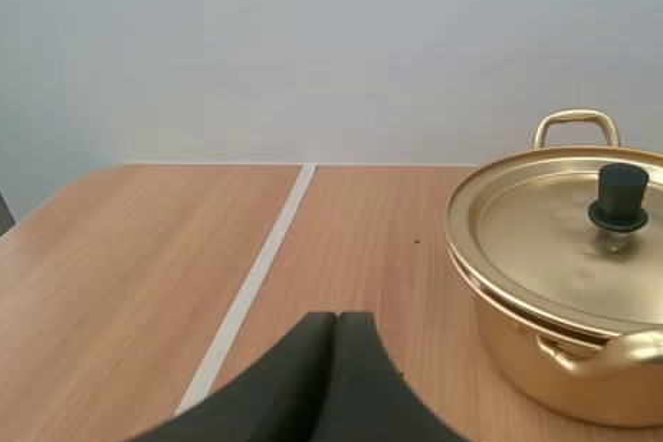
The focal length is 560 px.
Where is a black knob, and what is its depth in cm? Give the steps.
Pixel: (616, 212)
Endpoints: (618, 163), (618, 232)
Span in the image = 232 − 163 = 69 px
Physical span ≈ 3.3 cm
Distance = focal length × physical span / span in the image = 560 × 3.3 / 69 = 26.8 cm
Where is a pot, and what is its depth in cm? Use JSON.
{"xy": [636, 277], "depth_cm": 24.1}
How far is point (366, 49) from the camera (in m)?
0.452
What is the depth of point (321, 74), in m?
0.468
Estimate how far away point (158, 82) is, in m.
0.487
